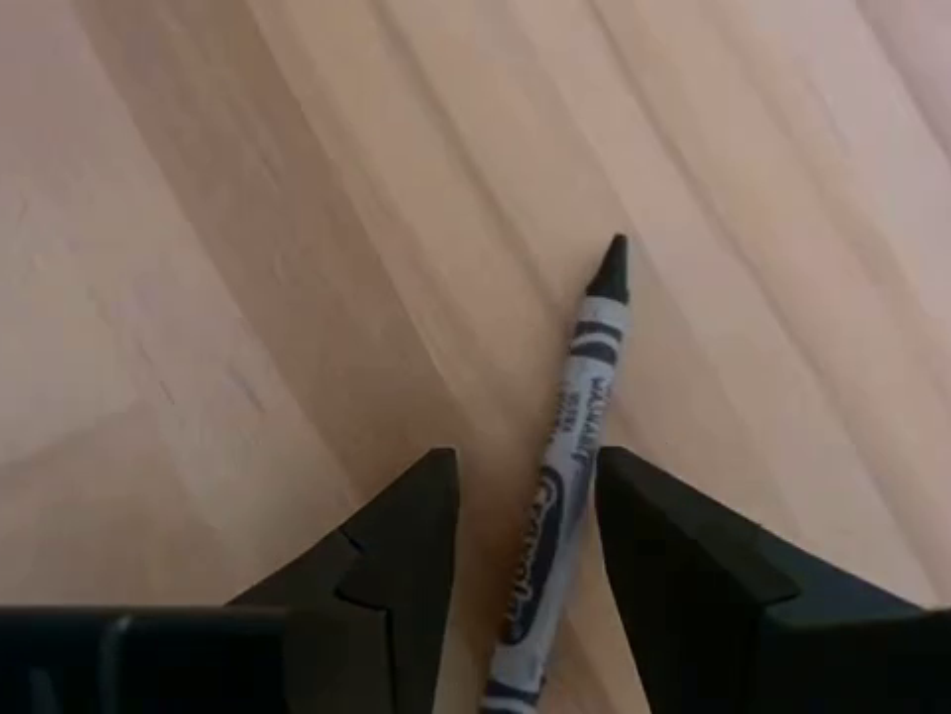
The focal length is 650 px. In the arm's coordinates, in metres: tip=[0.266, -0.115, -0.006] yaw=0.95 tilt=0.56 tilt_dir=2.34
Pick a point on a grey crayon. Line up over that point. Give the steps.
Grey crayon: pixel (547, 562)
Going straight down, the gripper lands at: (532, 471)
Error right in the image ≈ 0.002 m
Error up in the image ≈ -0.015 m
Image right, in the arm's axes = (cos(yaw), sin(yaw)) = (cos(0.95), sin(0.95)) = (0.582, 0.813)
Image up, in the arm's axes = (-sin(yaw), cos(yaw)) = (-0.813, 0.582)
Move = error right × image right + error up × image up = 0.002 × (0.582, 0.813) + (-0.015) × (-0.813, 0.582) = (0.013, -0.007) m
Goal = tip + move = (0.266, -0.115) + (0.013, -0.007) = (0.279, -0.122) m
Distance to move = √(0.013² + (-0.007)²) = 0.015 m
Lined up to begin with (within 0.02 m)? 0.015 < 0.02, so yes
